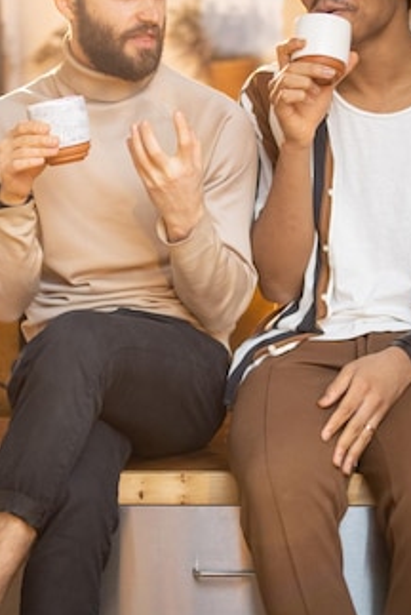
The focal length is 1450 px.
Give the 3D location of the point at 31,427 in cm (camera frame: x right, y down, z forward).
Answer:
(-25, 17, 206)

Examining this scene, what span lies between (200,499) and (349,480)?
24 centimetres

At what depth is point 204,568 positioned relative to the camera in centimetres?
234

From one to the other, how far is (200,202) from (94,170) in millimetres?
349

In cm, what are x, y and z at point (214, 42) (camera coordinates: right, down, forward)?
(2, -57, 312)

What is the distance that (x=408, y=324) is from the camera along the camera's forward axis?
239cm

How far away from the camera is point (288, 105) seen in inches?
90.2

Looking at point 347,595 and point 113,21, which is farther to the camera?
point 113,21

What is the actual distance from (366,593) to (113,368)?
1.82 ft

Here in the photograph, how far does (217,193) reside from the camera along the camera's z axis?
247 centimetres

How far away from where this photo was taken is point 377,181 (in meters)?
2.46

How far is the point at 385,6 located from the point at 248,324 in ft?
2.68

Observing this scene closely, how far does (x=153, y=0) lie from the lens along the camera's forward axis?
100 inches

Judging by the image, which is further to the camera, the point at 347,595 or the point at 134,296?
the point at 134,296

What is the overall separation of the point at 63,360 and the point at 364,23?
2.71 ft

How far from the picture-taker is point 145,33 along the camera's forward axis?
99.9 inches

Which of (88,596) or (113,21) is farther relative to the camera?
(113,21)

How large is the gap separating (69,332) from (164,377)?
0.19 m

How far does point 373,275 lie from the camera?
2.44m

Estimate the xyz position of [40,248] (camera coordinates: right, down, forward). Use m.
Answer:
(-0.28, -0.10, 2.47)

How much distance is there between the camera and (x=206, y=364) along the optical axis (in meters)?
2.37
